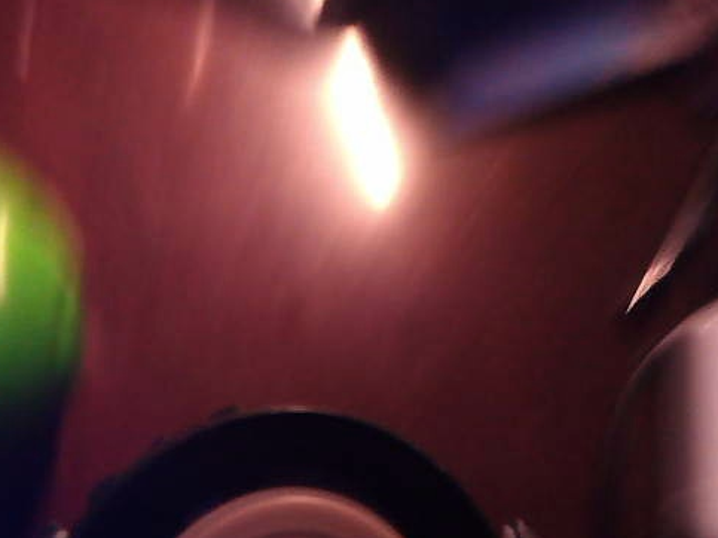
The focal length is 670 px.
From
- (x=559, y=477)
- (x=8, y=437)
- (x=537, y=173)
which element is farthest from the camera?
(x=537, y=173)

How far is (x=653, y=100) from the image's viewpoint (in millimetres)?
310

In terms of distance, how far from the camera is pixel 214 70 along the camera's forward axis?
27.5cm

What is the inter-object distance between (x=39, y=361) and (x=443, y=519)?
0.106 m

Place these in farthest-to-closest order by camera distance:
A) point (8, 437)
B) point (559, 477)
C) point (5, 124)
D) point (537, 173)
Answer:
point (537, 173) → point (5, 124) → point (559, 477) → point (8, 437)

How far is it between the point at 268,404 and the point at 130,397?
0.044m

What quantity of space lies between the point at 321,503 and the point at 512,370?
162mm

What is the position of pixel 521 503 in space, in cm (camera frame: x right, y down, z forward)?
(5.3, 7.6, 22.1)

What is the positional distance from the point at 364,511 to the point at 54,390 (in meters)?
0.100

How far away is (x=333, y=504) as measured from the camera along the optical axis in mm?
91

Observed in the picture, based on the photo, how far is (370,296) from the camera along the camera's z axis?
0.800 feet

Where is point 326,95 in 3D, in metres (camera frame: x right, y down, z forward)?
(-0.013, -0.071, 0.278)

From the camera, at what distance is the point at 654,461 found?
0.234 m

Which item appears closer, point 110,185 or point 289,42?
point 110,185

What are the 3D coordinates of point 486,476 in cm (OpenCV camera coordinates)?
(4.2, 6.8, 22.3)

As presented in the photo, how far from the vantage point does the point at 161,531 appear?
8.8cm

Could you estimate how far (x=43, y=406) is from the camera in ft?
0.520

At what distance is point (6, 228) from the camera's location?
162mm

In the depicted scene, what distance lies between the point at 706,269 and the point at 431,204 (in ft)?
0.373

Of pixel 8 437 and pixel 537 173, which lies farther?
pixel 537 173

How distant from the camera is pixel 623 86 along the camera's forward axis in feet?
0.999

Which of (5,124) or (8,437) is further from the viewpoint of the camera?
(5,124)

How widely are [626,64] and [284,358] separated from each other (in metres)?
0.201
